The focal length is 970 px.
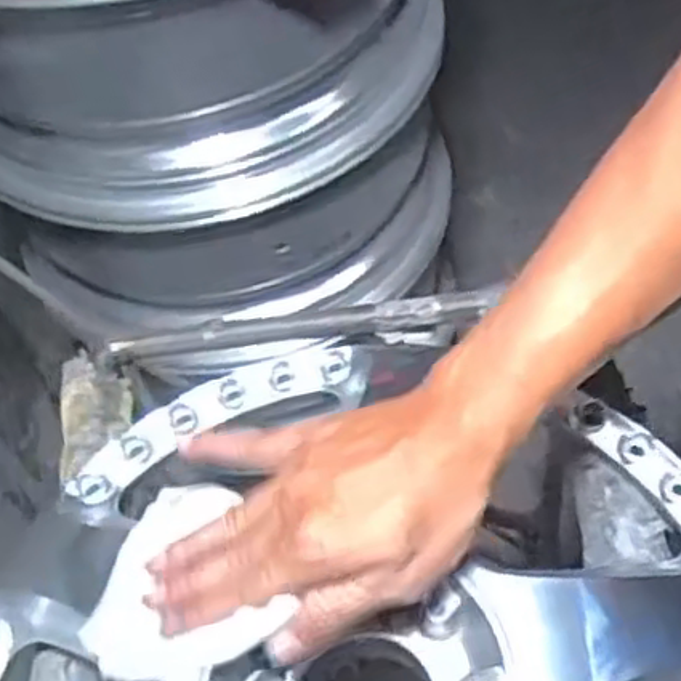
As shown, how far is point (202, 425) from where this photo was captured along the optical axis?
58.3 cm

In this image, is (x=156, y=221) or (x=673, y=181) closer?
(x=673, y=181)

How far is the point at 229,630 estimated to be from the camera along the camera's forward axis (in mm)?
439

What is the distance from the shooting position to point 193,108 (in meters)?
0.749

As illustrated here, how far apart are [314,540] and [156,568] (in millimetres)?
99

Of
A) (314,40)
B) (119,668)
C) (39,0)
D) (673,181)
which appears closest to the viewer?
(673,181)

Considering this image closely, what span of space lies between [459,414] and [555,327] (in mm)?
56

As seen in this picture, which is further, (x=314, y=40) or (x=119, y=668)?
(x=314, y=40)

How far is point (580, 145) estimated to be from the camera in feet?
5.302

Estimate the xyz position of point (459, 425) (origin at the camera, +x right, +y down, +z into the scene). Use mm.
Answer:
(52, 37, 419)

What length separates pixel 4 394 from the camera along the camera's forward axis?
3.761ft

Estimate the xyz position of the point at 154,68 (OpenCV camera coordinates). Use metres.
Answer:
(-0.132, -0.196, 0.715)

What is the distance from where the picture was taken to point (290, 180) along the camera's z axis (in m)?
0.805

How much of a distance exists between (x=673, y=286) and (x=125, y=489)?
0.322 m

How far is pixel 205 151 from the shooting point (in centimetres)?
78.2

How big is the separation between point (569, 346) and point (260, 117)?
1.432ft

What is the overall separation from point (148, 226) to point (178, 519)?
37.3 cm

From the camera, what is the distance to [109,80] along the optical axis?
0.726 meters

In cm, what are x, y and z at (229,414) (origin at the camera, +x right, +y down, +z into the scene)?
(-6.4, 4.4, 58.3)

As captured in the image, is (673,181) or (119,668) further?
(119,668)

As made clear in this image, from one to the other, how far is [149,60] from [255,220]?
164mm

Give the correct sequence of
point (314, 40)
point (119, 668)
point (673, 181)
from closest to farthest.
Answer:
point (673, 181) → point (119, 668) → point (314, 40)

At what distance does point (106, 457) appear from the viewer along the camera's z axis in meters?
0.571
